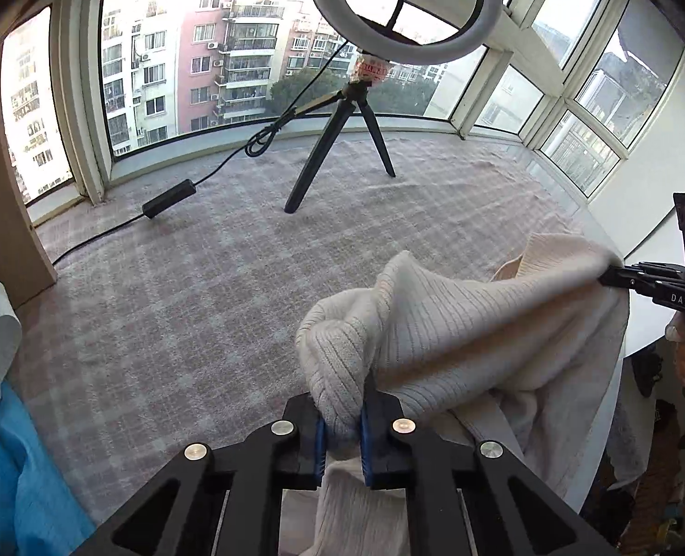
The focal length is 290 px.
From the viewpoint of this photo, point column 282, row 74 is 37.3 centimetres away.
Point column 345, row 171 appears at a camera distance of 40.5 centimetres.
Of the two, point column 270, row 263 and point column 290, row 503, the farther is point column 270, row 263.
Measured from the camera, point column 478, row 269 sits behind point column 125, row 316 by 16.1 centimetres.
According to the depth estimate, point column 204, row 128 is 36.6 centimetres from the camera.
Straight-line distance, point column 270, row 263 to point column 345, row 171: 20.7 centimetres.
